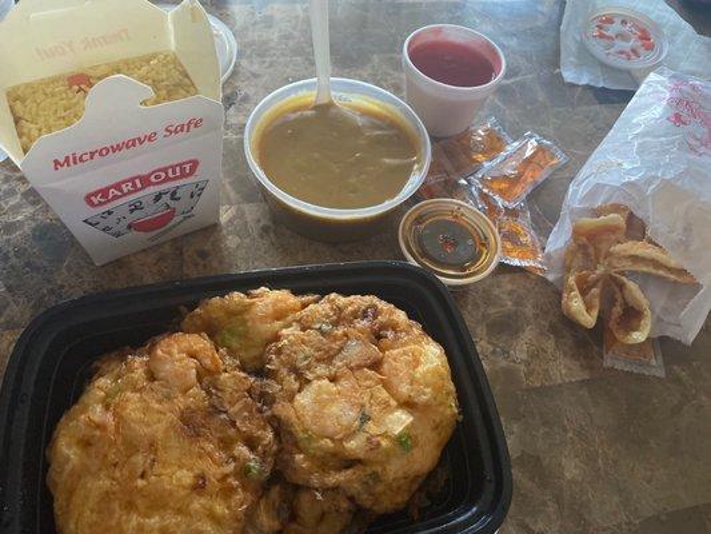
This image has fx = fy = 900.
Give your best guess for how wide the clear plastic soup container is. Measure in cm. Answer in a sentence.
The clear plastic soup container measures 10.4cm across.
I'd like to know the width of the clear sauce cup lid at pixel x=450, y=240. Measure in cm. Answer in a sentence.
The true width of the clear sauce cup lid at pixel x=450, y=240 is 6.5cm.
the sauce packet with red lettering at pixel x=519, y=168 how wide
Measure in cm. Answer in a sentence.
The estimated width of the sauce packet with red lettering at pixel x=519, y=168 is 3.4cm.
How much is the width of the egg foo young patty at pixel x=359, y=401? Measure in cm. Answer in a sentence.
To grasp the egg foo young patty at pixel x=359, y=401, the gripper must open about 10.6cm.
